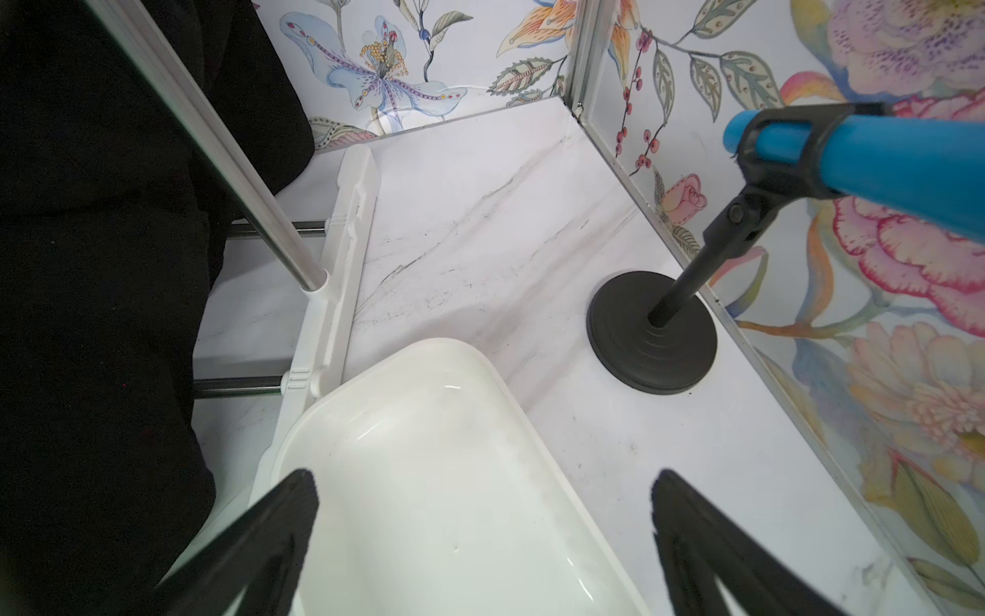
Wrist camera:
Q: From fingertips to the white tray at pixel (456, 527), what's the distance?
A: 36 centimeters
B: 20 centimeters
A: B
